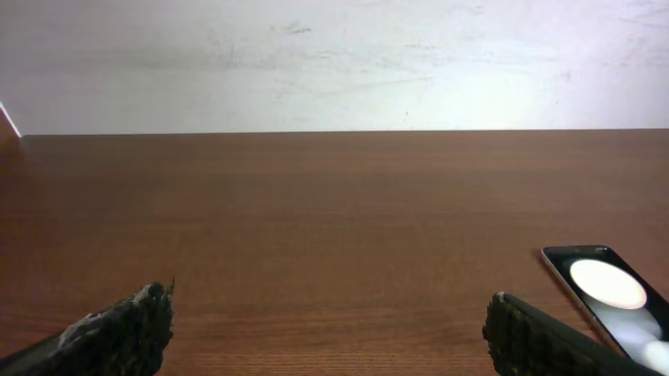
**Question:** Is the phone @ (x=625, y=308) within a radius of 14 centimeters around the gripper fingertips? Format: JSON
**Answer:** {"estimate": false}

